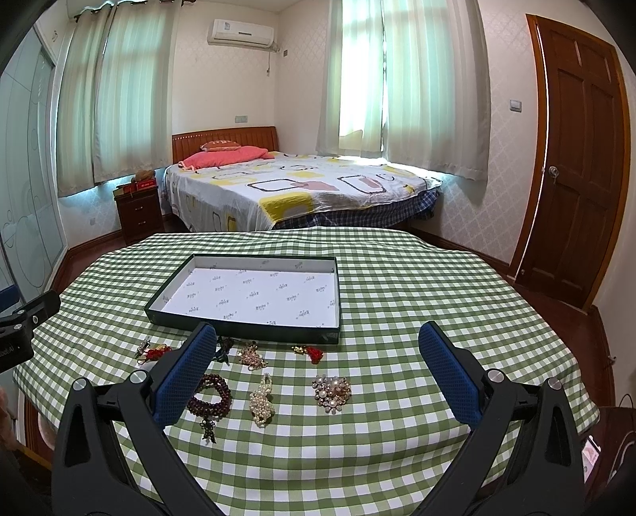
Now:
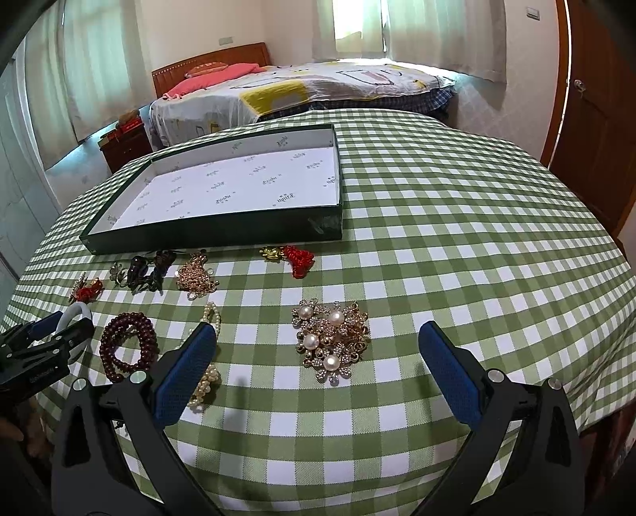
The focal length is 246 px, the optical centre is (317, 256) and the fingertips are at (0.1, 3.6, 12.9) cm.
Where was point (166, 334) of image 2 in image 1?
[236, 388]
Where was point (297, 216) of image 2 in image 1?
[314, 332]
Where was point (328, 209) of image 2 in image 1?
[332, 329]
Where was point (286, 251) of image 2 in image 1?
[307, 349]
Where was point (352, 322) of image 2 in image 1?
[343, 386]
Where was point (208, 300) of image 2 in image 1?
[262, 372]
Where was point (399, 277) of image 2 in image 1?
[368, 365]
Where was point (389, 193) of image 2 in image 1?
[368, 314]
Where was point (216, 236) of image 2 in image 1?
[261, 335]
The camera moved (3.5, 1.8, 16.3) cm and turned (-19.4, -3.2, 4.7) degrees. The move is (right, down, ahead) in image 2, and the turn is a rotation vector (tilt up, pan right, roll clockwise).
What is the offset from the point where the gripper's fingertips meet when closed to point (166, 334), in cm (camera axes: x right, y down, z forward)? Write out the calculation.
In image 1: (236, 388)
Lens distortion: too large to triangulate
Depth by eye ≈ 15.0 cm
Right of the camera ≈ -11.2 cm
Down from the camera ≈ 5.8 cm
From the fingertips = (right, down, depth) − fingertips = (-11.2, 5.8, 15.0) − (0.1, 3.6, 12.9) = (-11.3, 2.2, 2.1) cm
If I closed now, would that point be between the fingertips? no
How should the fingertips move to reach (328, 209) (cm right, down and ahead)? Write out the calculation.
In image 1: (332, 329)
Lens distortion: too large to triangulate
Depth by eye ≈ 18.2 cm
Right of the camera = (x − centre x) × depth ÷ focal length = (328 − 317) × 18.2 ÷ 246 = 0.8 cm
Down from the camera = (y − centre y) × depth ÷ focal length = (209 − 256) × 18.2 ÷ 246 = -3.5 cm
From the fingertips = (right, down, depth) − fingertips = (0.8, -3.5, 18.2) − (0.1, 3.6, 12.9) = (0.7, -7.1, 5.3) cm
If I closed now, would that point be between the fingertips? no
